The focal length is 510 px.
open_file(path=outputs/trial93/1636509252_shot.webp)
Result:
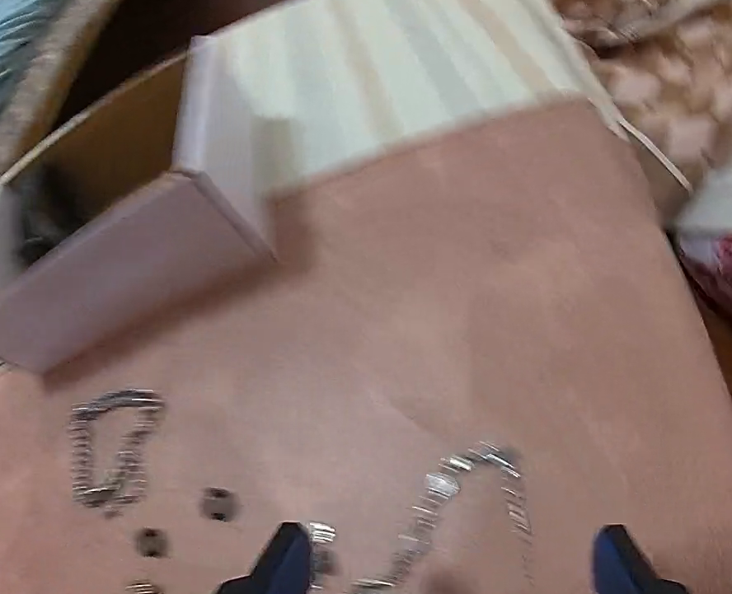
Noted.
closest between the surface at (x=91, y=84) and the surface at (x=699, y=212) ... the surface at (x=699, y=212)
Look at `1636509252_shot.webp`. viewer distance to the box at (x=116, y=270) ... 0.221 m
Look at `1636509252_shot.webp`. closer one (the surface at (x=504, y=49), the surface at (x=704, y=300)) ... the surface at (x=504, y=49)
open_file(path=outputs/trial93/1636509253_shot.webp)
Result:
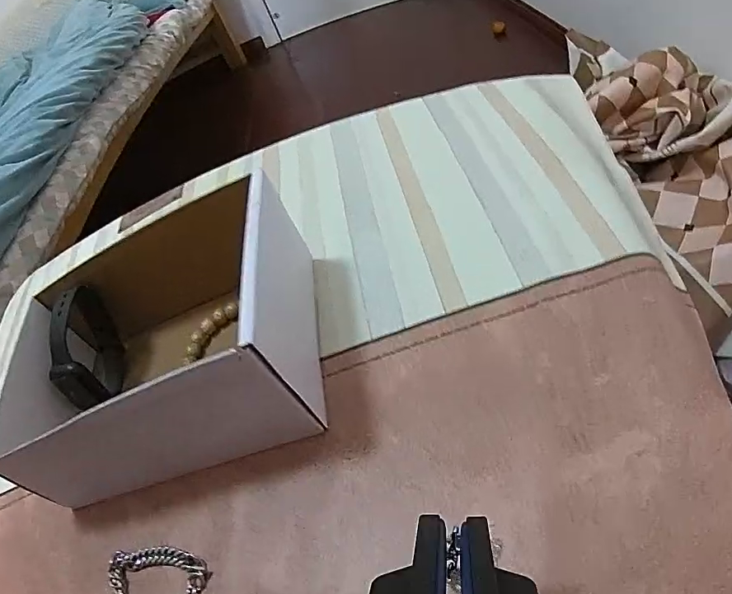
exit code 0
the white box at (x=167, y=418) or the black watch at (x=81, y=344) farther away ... the black watch
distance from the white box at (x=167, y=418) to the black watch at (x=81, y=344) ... 0.149 m
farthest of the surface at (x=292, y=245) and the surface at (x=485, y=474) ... the surface at (x=292, y=245)
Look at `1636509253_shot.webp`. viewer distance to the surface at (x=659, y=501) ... 0.156 m
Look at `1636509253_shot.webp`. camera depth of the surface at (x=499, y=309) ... 0.239 m
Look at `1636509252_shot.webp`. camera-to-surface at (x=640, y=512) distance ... 0.145 m
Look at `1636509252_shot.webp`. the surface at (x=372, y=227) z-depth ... 0.237 m
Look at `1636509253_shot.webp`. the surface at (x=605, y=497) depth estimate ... 0.165 m
